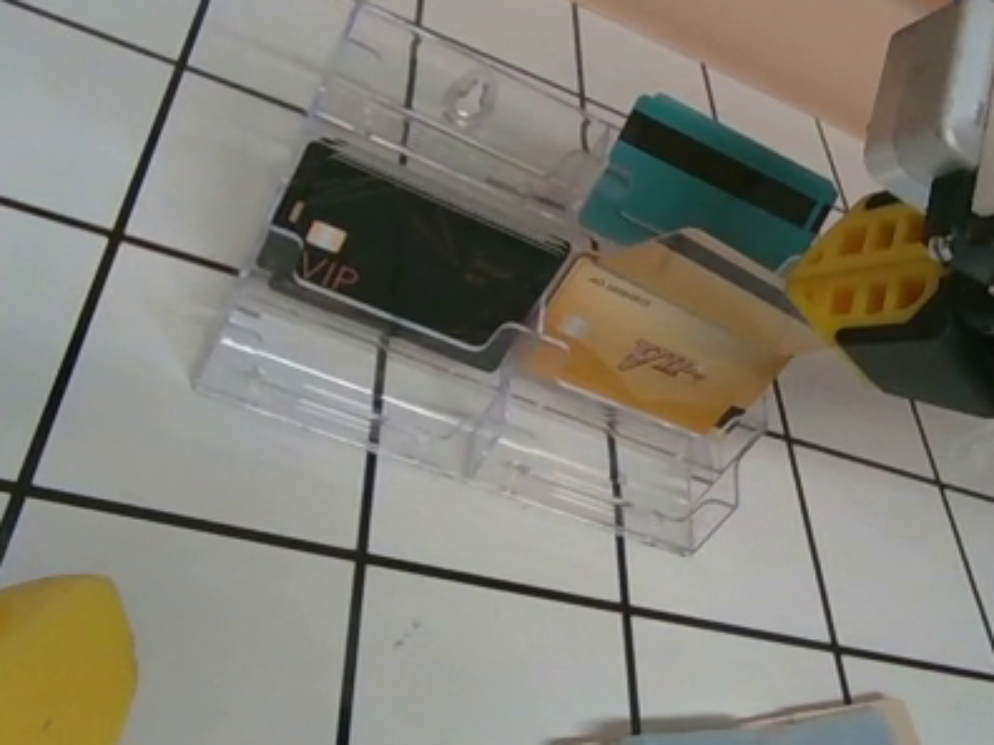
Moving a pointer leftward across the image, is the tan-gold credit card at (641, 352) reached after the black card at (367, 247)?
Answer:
no
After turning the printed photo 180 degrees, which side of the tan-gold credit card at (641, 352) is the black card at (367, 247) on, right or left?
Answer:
right
